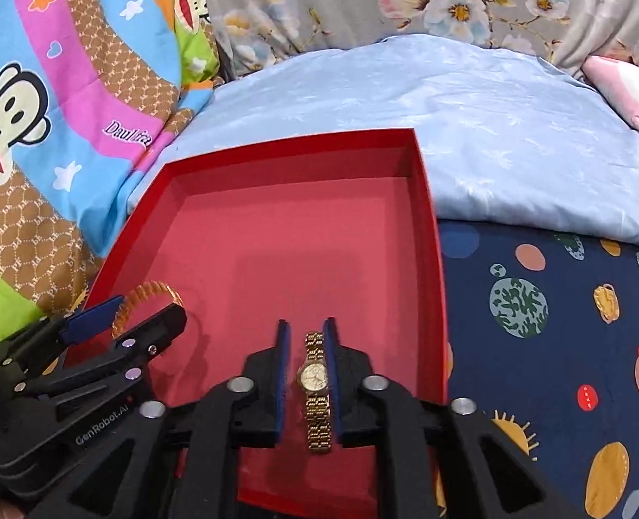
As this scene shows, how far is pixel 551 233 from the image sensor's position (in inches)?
8.08

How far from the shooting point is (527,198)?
0.198 meters

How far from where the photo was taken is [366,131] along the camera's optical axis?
204mm

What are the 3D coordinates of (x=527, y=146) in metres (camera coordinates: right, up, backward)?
(0.252, 0.135, -0.258)

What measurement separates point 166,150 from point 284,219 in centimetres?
32.0

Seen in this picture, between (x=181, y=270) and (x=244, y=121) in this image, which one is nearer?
(x=181, y=270)

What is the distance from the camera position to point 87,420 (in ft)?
0.201

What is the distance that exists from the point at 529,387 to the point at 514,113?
16.26 inches

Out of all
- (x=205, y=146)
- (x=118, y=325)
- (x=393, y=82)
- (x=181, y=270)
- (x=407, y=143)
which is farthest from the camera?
(x=393, y=82)

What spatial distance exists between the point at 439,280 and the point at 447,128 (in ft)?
0.859

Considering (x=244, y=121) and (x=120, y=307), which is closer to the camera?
(x=120, y=307)

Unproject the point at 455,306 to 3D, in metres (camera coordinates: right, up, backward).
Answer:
(0.094, -0.032, -0.181)

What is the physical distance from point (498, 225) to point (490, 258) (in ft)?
0.144

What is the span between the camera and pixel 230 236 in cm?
23.8

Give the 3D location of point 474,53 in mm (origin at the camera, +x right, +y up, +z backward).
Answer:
(469, 609, -593)

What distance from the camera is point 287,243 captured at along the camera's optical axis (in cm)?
22.0

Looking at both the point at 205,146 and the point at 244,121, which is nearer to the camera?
the point at 205,146

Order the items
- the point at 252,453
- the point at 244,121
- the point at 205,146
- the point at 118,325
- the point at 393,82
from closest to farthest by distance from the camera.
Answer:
the point at 252,453 < the point at 118,325 < the point at 205,146 < the point at 244,121 < the point at 393,82

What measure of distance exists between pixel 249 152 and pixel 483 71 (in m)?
0.672

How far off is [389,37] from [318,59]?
0.262m

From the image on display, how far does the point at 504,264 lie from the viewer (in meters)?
0.196

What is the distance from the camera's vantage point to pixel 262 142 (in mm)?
225

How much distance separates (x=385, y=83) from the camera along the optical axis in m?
0.486
